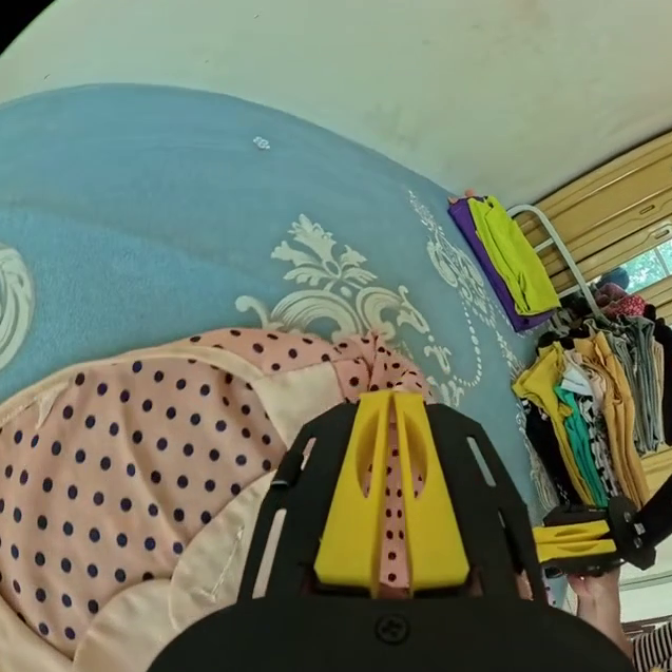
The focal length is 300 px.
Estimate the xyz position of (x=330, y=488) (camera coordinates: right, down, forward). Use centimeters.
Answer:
(-0.3, 4.2, 7.5)

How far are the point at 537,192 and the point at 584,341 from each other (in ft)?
3.12

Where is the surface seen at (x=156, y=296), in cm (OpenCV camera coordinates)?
(-10.9, -2.8, 16.8)

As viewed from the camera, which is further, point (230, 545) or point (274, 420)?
point (274, 420)

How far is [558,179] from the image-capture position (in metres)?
0.99

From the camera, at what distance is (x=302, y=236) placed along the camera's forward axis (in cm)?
27.8

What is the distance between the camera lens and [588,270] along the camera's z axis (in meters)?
0.98

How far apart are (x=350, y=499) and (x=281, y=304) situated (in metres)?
0.17

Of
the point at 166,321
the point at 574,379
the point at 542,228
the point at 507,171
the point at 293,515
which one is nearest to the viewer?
the point at 293,515

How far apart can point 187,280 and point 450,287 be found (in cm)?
38.6

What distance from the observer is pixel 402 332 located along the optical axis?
1.004ft

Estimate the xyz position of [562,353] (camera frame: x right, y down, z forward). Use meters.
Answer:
(0.484, 0.016, 0.518)

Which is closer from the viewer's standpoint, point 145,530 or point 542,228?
point 145,530

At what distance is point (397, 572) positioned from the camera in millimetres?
149

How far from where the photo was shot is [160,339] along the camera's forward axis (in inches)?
6.20

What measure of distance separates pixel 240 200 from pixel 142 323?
0.479 feet

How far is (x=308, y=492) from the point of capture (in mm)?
75

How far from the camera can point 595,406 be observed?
0.34m

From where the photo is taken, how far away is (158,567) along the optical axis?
9.7 centimetres

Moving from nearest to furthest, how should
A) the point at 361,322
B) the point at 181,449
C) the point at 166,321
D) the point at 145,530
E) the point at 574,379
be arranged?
the point at 145,530, the point at 181,449, the point at 166,321, the point at 361,322, the point at 574,379

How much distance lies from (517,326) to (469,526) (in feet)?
2.18

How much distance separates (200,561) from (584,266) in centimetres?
149.8

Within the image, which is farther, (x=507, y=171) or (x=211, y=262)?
(x=507, y=171)
